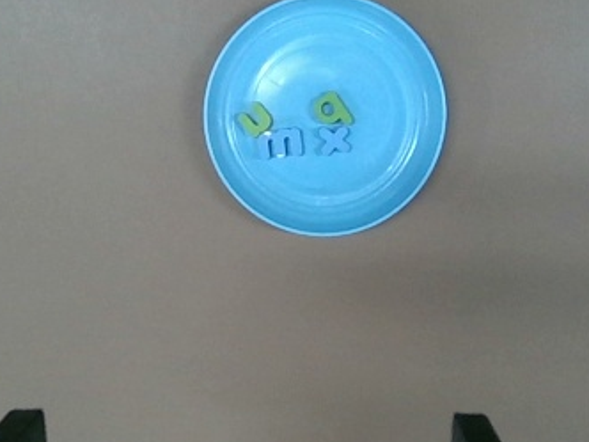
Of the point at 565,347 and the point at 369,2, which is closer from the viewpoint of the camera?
the point at 369,2

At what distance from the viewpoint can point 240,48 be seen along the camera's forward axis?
1.841 feet

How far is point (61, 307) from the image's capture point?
24.41 inches

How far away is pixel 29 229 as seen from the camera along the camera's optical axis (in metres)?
0.60

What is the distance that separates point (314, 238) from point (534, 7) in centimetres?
27.1

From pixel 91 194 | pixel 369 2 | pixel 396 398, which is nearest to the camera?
pixel 369 2

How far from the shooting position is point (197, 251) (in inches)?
24.04

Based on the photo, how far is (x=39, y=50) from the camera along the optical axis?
0.57m

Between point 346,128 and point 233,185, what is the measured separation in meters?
0.11

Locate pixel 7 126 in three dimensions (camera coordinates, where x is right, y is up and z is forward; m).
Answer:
(-0.247, 0.081, 0.587)

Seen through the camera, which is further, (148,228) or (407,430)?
(407,430)

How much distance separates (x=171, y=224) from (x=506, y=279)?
302 mm

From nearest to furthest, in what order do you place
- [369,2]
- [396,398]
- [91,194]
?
1. [369,2]
2. [91,194]
3. [396,398]

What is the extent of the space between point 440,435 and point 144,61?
0.43 m

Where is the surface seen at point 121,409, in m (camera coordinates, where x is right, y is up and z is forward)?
(-0.160, -0.173, 0.640)

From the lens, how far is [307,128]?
0.58 m

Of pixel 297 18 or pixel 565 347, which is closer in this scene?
pixel 297 18

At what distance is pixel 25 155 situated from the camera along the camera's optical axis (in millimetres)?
592

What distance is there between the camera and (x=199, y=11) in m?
0.57

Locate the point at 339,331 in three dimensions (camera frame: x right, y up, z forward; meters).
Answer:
(0.041, -0.099, 0.627)

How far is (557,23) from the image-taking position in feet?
1.89

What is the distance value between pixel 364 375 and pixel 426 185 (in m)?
0.18

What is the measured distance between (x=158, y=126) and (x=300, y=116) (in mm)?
122
